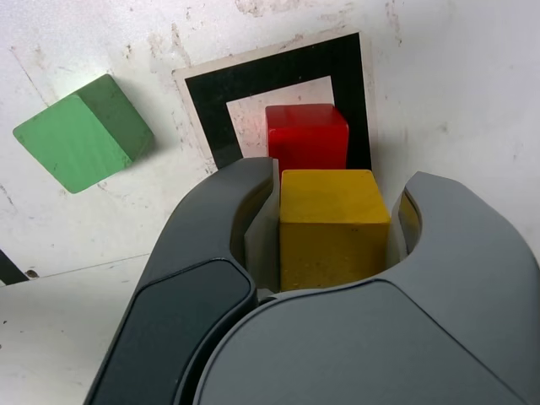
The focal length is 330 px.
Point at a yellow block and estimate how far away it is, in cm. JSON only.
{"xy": [329, 240], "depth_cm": 10.9}
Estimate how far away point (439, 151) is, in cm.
21.2
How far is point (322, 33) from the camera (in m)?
0.172
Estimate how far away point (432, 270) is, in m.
0.066
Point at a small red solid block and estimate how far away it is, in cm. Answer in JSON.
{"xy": [306, 134], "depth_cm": 15.9}
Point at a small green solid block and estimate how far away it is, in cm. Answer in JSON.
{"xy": [90, 134], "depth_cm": 15.5}
